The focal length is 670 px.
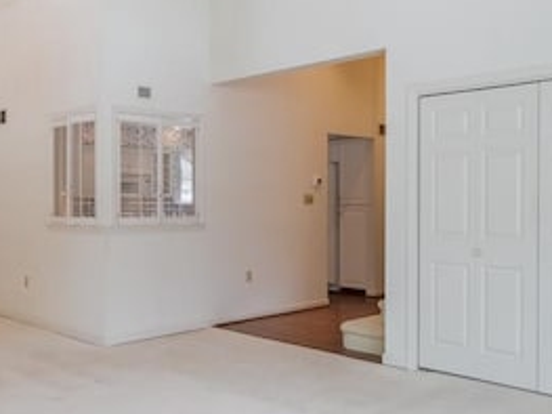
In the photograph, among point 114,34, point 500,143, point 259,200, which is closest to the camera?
point 500,143

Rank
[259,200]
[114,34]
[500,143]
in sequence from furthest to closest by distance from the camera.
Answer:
[259,200] > [114,34] > [500,143]

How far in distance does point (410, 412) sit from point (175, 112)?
3.75 metres

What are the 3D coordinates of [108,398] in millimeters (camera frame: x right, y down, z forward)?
(-1090, 1250, 4353)

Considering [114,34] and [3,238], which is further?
[3,238]

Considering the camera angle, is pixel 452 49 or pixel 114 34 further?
pixel 114 34

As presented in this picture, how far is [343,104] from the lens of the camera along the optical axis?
8169mm

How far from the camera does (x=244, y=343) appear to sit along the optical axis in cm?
595

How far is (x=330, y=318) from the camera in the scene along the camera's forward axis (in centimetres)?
716

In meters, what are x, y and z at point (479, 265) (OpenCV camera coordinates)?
(1.43, 0.41, 4.60)

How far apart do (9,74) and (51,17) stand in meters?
1.06

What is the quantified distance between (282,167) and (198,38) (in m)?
1.66

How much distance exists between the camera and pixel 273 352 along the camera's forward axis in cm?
562

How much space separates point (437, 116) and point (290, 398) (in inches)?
88.4

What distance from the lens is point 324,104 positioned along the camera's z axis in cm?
790

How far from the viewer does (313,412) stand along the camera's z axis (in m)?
3.98

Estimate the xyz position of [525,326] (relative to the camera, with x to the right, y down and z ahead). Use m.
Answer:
(1.67, 0.80, 4.36)

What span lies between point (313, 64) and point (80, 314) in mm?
3132

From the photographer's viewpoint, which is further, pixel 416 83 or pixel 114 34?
pixel 114 34

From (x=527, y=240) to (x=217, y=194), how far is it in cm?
336

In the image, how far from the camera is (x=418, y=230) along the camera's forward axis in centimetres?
497

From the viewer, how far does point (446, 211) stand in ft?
15.8

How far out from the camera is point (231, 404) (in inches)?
164
